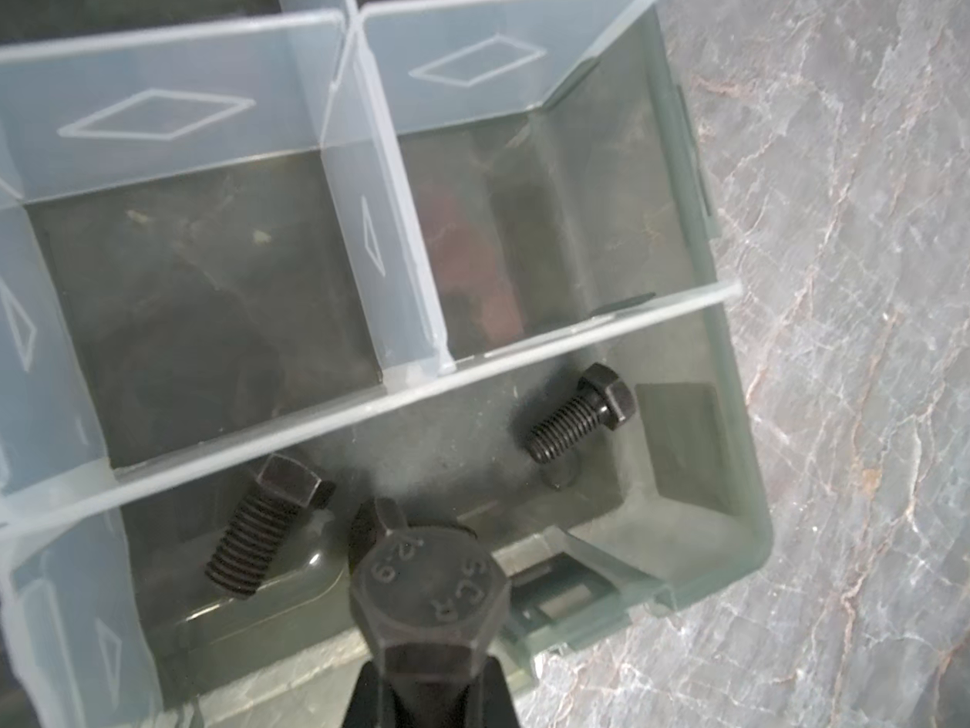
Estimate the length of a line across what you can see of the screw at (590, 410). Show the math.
Physical size ≈ 3.7 cm
Edge pixels: (538, 463), (622, 379)
Apparent size = √((622 − 538)² + (463 − 379)²) = 119 px
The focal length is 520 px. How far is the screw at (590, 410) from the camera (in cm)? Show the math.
Depth = focal length × physical size / apparent size = 520 × 3.7 / 119 = 16.2 cm
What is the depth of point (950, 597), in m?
0.223
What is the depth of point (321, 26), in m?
0.095
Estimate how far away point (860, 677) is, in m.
0.207
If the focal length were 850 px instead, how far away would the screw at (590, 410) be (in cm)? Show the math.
Depth = focal length × physical size / apparent size = 850 × 3.7 / 119 = 26.4 cm
